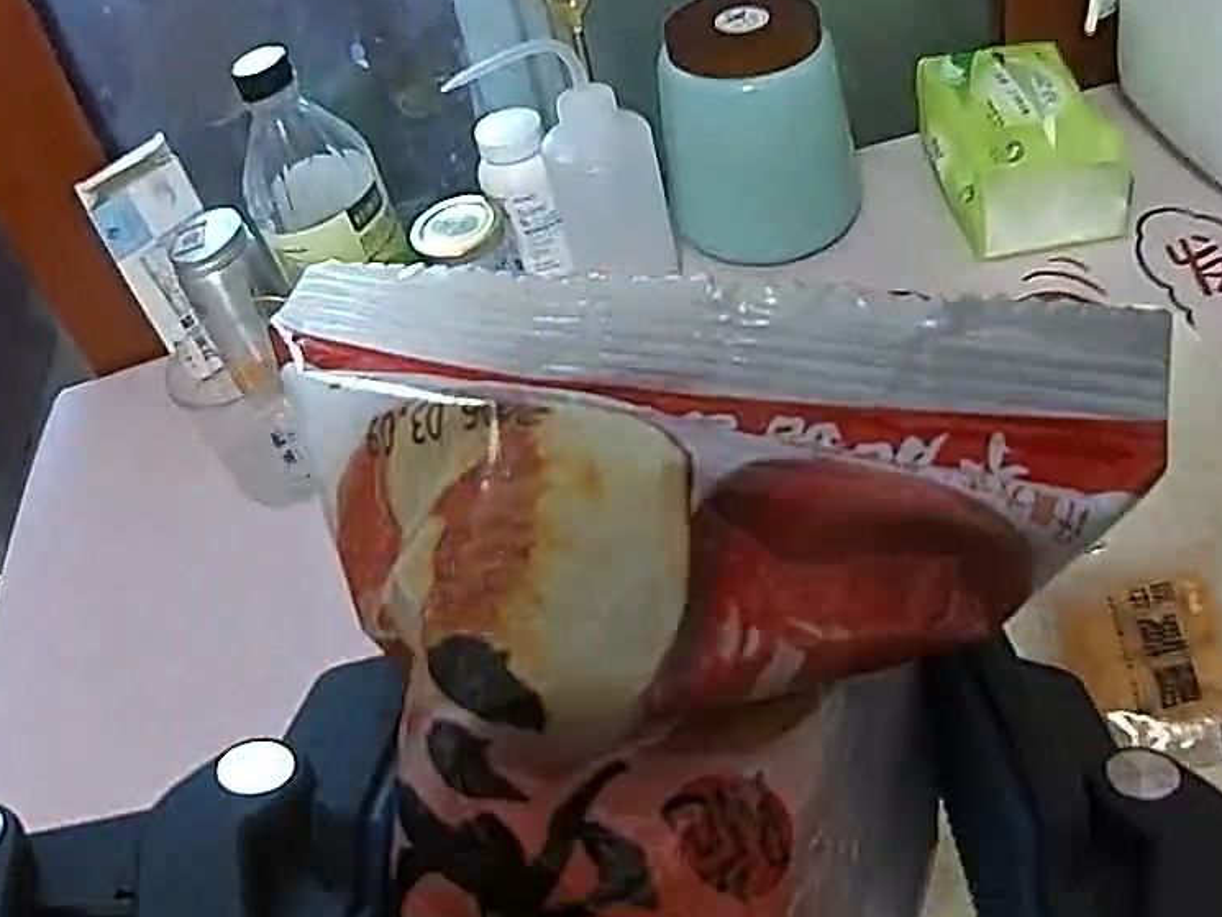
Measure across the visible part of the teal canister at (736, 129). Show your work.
Actual span ≈ 10.1 cm
Opposite edges: (665, 140), (847, 114)
Span in the image = √((847 − 665)² + (140 − 114)²) = 184 px
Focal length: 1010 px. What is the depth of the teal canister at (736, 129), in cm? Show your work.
Depth = focal length × actual span / span in the image = 1010 × 10.1 / 184 = 55.4 cm
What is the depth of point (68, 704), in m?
0.43
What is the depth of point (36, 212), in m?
0.53
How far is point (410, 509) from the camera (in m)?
0.08
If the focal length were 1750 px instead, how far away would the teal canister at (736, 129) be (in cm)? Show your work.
Depth = focal length × actual span / span in the image = 1750 × 10.1 / 184 = 96.1 cm
